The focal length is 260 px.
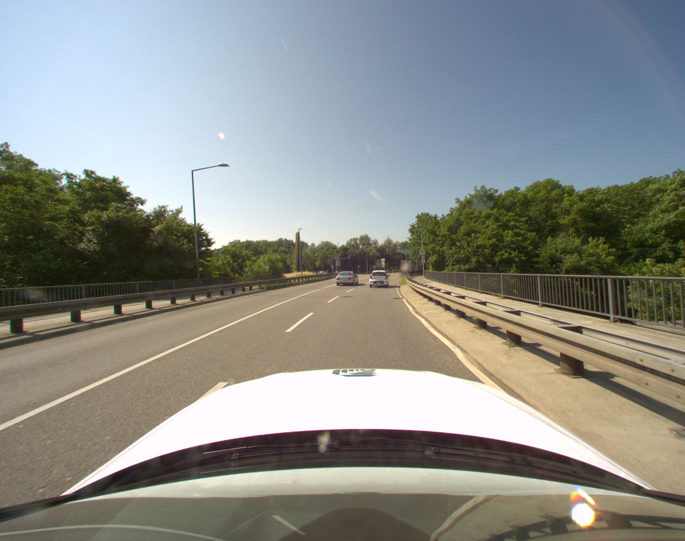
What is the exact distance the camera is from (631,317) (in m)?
5.12

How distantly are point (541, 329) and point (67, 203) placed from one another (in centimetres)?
2548

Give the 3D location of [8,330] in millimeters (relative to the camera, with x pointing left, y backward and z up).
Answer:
(8464, -6996, -1512)

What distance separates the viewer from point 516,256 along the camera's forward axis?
28944 millimetres

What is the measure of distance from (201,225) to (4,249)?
10.3m

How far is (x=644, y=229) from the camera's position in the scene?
39.7 meters

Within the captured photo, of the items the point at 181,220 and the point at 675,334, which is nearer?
the point at 675,334

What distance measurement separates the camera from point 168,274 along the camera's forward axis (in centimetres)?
2039

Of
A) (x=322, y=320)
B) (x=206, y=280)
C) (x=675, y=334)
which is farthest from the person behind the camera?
(x=206, y=280)

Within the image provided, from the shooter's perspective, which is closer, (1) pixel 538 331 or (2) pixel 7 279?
(1) pixel 538 331

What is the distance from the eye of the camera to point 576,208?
1584 inches

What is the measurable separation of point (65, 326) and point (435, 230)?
3952 cm

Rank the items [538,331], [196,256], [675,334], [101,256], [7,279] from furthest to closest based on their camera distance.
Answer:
[196,256] > [101,256] > [7,279] > [675,334] > [538,331]

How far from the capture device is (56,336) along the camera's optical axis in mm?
6565

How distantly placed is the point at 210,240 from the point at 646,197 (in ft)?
215

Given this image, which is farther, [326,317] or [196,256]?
[196,256]

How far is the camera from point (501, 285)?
10337mm

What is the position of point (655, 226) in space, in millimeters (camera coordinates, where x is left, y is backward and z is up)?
(-46654, -37918, 6509)

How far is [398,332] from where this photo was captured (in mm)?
6359

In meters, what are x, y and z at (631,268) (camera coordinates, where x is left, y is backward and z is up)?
(-42.93, -37.93, 0.34)

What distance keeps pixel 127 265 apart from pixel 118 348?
14.6 meters

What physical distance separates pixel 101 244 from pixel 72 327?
36.5 feet

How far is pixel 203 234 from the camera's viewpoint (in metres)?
21.7
